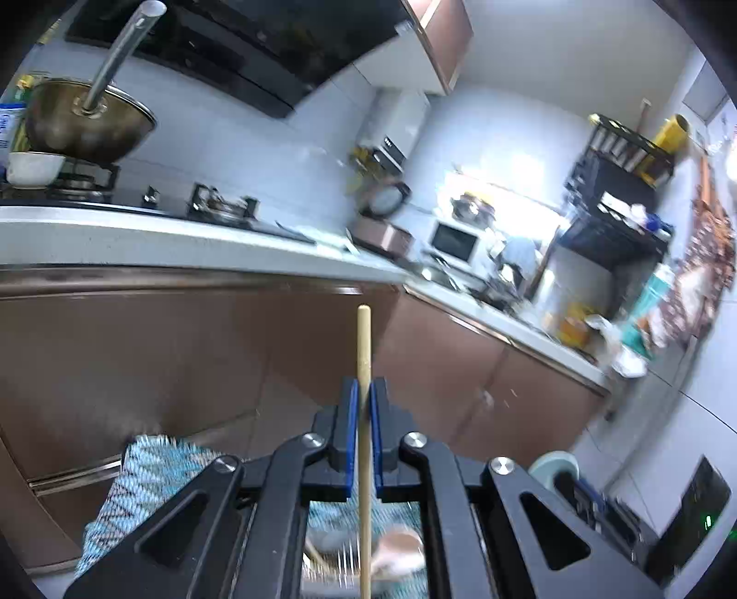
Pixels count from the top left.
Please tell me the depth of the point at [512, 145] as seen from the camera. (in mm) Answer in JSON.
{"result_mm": 1303}
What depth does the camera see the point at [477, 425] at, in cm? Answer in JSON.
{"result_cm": 95}
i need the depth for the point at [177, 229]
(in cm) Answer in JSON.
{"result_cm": 29}
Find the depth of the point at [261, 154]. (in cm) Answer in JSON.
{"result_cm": 89}
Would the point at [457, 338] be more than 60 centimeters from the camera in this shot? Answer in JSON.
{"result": true}
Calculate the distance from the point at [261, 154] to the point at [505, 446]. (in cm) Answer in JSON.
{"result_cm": 144}
